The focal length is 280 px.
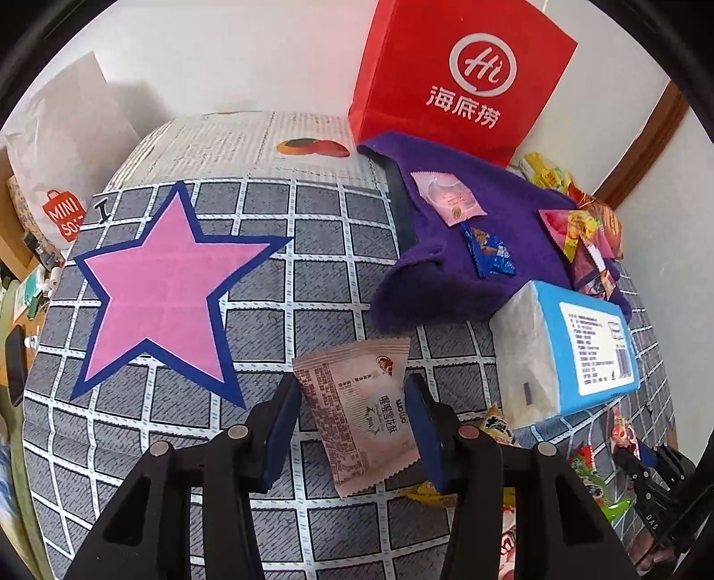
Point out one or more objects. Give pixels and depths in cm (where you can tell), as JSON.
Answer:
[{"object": "purple cloth", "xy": [446, 250]}, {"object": "pale pink snack packet", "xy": [362, 411], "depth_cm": 11.9}, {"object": "blue packet", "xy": [491, 254], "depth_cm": 20.7}, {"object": "checked bedspread", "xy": [313, 268], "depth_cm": 18.3}, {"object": "red paper bag", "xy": [460, 80]}, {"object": "white bag", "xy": [67, 156]}]

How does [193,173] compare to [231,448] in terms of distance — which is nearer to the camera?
[231,448]

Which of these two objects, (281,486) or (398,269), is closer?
(281,486)

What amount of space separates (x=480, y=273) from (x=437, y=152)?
0.162 m

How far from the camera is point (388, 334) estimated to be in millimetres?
171

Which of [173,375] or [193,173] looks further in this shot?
[193,173]

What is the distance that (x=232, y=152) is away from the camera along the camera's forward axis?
23.6 centimetres

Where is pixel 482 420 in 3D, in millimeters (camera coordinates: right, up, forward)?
(76, -65, 139)

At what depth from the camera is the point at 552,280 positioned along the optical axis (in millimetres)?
239

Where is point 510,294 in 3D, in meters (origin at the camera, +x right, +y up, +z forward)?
(0.109, 0.011, 0.168)

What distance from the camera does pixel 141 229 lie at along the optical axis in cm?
16.5

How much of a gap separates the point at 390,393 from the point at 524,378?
9.6 centimetres

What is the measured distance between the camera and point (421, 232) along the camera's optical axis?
207 millimetres

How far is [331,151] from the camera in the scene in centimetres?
27.0

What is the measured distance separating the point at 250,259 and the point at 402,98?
24.0 cm

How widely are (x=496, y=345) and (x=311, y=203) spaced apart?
0.181 m

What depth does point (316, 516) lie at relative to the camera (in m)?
0.111

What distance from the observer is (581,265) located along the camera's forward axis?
22.0 cm
